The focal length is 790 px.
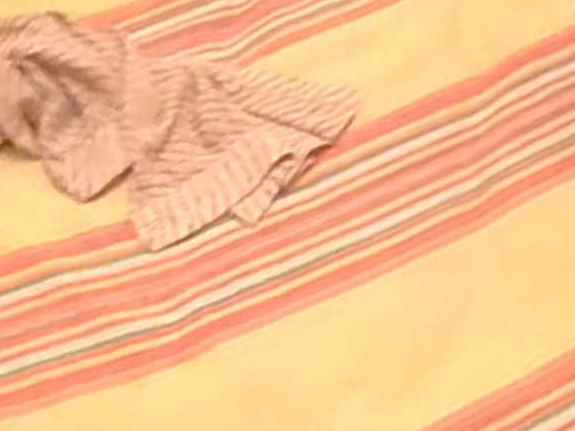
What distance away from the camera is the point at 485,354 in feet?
2.050

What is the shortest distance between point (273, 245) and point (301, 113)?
0.416 feet

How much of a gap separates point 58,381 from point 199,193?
0.194 meters

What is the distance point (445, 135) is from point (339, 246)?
0.470 ft

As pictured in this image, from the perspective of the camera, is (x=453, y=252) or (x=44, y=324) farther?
(x=453, y=252)

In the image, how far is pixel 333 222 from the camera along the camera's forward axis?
660 millimetres

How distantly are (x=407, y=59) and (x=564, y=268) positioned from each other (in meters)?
0.222

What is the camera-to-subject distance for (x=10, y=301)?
0.573 m

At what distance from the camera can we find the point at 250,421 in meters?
0.569

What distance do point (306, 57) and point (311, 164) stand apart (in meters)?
0.119

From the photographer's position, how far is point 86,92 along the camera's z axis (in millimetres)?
640

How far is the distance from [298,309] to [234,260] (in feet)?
0.202

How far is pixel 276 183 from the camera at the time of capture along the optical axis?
0.659 m

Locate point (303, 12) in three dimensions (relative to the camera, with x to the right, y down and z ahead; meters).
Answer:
(0.008, -0.188, 0.776)

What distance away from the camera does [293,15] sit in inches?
30.43

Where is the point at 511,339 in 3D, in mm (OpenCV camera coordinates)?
(156, 93, 636)

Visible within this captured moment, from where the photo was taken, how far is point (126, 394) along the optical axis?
55.9cm

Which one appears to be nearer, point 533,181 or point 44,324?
point 44,324

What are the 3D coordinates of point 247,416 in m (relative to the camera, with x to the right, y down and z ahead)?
(-0.030, 0.144, 0.570)

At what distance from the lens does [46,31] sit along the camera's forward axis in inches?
25.61
